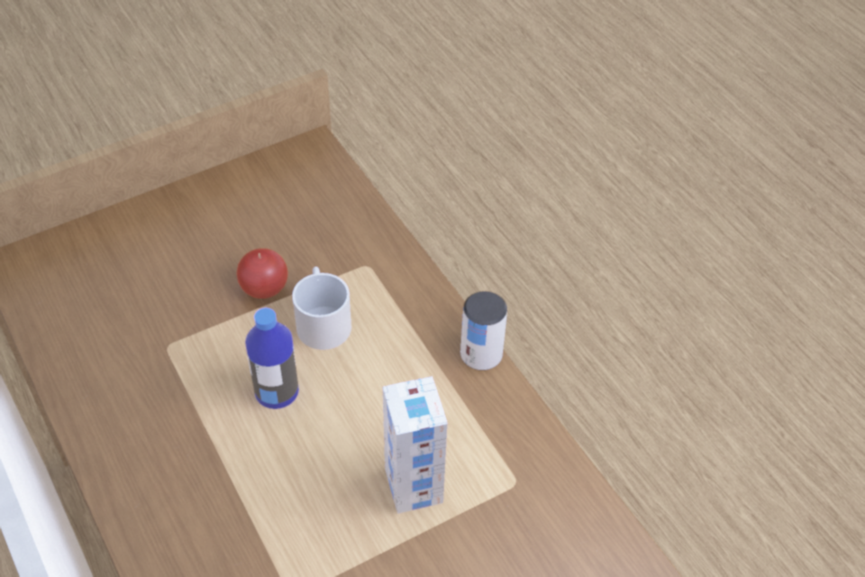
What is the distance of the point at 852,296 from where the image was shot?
273.1 centimetres

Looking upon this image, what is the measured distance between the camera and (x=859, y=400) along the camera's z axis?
2533 mm

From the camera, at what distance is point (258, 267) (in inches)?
69.55

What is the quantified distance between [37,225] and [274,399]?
0.565 m

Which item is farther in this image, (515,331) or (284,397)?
(515,331)

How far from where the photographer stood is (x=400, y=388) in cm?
145.8

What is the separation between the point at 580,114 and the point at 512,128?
20.6 centimetres

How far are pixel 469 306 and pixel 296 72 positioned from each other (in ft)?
5.803

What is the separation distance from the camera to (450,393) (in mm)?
1706

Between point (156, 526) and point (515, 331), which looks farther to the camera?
point (515, 331)

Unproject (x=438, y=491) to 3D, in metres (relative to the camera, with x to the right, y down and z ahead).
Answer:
(0.008, 0.285, 1.555)

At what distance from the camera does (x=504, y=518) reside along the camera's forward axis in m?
1.572

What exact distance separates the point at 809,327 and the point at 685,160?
2.006 ft

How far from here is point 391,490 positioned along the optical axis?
62.63 inches

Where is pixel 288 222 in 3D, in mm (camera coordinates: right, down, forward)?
(-250, -115, 1931)

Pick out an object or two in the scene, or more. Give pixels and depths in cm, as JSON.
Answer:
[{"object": "box", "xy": [414, 444], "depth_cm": 144.1}, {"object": "mug", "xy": [321, 302], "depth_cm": 179.7}]

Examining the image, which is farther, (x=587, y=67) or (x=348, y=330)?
(x=587, y=67)

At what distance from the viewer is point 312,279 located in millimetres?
1747
